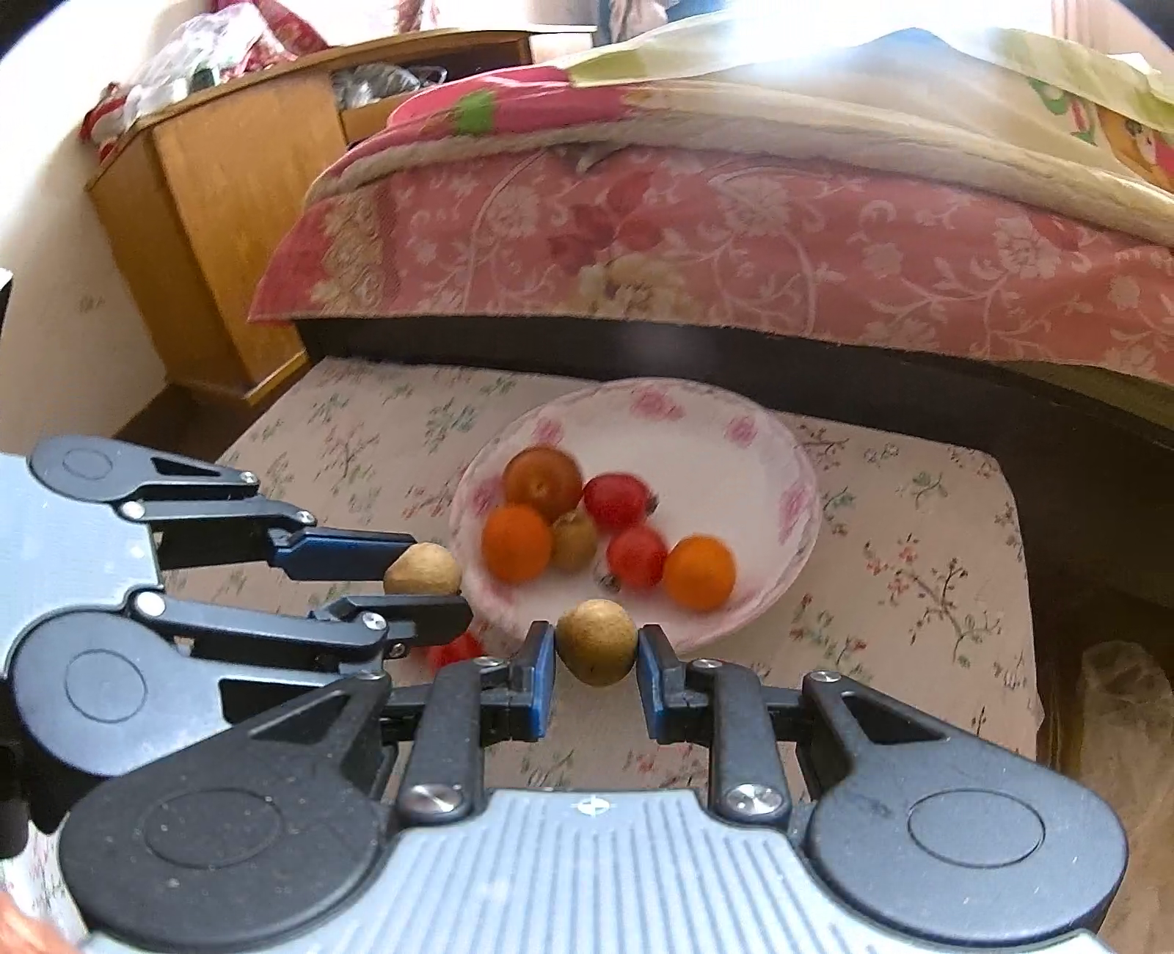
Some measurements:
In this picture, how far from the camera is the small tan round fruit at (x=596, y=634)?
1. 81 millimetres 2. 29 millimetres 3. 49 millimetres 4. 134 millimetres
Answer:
4.
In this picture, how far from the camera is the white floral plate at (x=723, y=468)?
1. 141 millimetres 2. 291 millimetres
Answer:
2.
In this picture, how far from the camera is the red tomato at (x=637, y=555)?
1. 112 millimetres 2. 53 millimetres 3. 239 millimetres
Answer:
3.
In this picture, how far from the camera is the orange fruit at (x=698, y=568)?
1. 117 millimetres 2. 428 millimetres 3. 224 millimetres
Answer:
3.
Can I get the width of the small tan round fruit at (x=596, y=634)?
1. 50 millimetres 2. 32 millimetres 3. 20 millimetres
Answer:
3.
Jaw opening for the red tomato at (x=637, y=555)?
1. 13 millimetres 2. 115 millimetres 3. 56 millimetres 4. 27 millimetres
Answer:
4.
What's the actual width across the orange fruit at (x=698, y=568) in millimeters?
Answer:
31 millimetres
